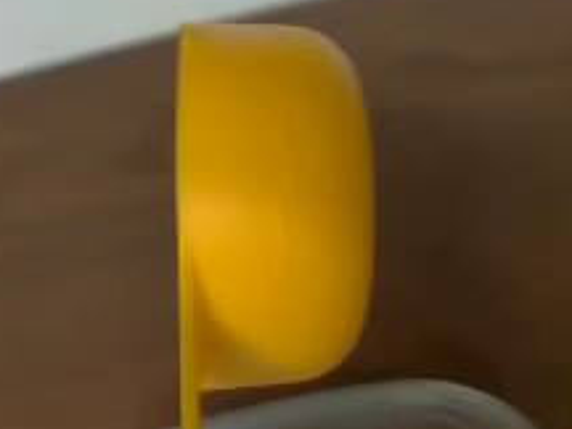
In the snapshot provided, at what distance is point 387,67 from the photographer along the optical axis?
52.6 centimetres

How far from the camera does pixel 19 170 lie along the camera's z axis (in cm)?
49.0

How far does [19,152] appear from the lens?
0.498 metres

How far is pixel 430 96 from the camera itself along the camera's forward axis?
1.677 ft

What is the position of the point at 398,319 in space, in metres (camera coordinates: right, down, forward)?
(0.053, 0.051, 0.420)

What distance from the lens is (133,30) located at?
1.770 feet

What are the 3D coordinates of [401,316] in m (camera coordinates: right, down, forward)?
(0.054, 0.050, 0.421)

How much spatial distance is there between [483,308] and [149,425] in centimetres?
16.8

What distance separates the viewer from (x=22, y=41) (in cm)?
52.0

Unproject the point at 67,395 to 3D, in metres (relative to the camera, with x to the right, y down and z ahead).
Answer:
(-0.106, 0.087, 0.401)

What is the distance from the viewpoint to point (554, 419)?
0.385 m

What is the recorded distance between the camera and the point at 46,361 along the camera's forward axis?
1.353 ft

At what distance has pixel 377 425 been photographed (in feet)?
1.045
